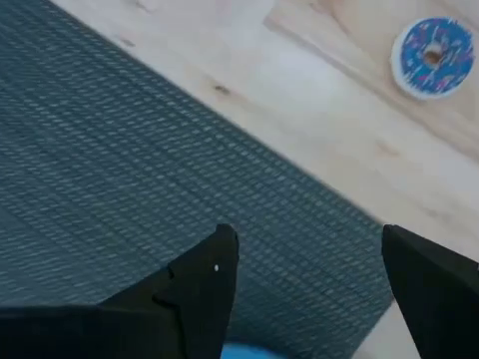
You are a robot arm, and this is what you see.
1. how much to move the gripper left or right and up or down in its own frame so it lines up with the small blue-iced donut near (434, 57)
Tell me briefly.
It's 8.3cm right and 5.8cm up in the gripper's frame.
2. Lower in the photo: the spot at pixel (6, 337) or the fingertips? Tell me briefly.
In the photo, the spot at pixel (6, 337) appears lower than the fingertips.
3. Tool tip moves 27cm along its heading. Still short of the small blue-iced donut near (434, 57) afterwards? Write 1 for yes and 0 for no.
0
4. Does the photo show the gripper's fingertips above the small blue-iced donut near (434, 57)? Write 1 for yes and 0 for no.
0.
